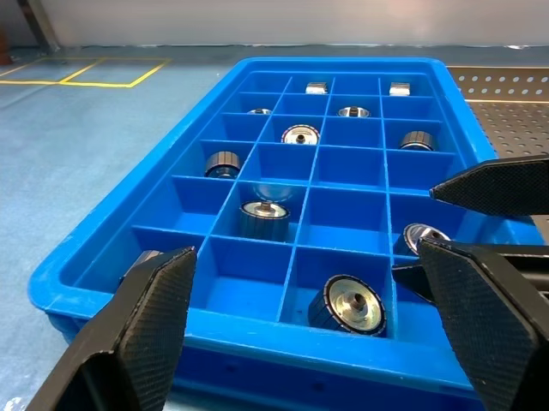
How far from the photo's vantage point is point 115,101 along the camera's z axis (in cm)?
53.1

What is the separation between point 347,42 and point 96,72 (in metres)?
0.512

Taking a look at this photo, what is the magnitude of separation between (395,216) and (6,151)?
1.493ft

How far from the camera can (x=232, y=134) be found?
0.352m

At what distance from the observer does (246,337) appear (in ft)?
0.406

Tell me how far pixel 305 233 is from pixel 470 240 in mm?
100

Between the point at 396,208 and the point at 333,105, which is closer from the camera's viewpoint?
the point at 396,208

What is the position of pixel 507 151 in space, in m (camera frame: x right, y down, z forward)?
(0.230, -0.057, 0.341)

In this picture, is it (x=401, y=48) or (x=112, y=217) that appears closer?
(x=112, y=217)

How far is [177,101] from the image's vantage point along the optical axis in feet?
1.674

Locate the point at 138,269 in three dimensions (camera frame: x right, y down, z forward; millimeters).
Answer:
(-33, 15, 81)

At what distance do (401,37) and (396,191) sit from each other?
537 mm

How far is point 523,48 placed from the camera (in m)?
0.628

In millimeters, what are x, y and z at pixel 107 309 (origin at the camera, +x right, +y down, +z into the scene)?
(-34, 21, 68)

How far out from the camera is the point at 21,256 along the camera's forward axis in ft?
0.855

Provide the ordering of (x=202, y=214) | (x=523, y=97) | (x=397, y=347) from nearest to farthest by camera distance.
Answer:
(x=397, y=347) → (x=202, y=214) → (x=523, y=97)

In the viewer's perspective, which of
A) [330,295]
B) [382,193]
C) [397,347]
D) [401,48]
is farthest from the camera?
[401,48]

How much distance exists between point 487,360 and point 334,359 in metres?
0.053

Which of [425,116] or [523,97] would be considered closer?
[425,116]

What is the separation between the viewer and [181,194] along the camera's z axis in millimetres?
263

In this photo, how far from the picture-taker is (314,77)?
0.417 m

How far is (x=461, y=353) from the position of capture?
0.083 m

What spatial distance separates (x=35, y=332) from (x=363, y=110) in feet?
1.084
